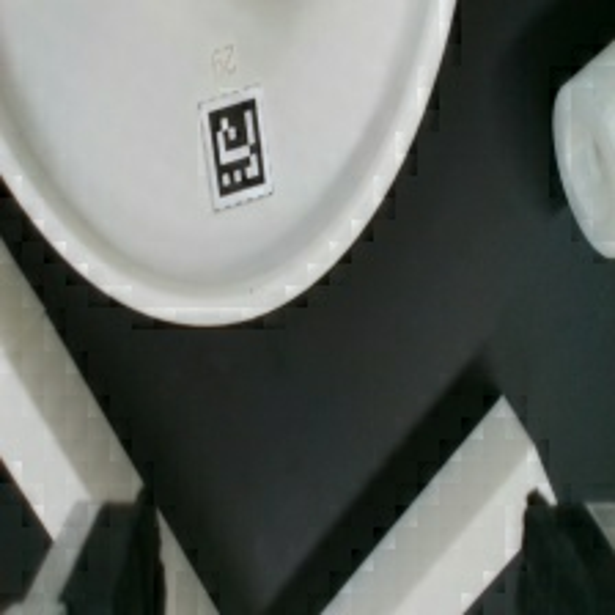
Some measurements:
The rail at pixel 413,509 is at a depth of 20.2 cm.
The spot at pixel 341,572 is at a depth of 21.9 cm.
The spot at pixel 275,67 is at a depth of 17.6 cm.
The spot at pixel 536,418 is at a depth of 21.1 cm.
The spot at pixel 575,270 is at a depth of 19.9 cm.
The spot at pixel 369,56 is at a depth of 17.6 cm.
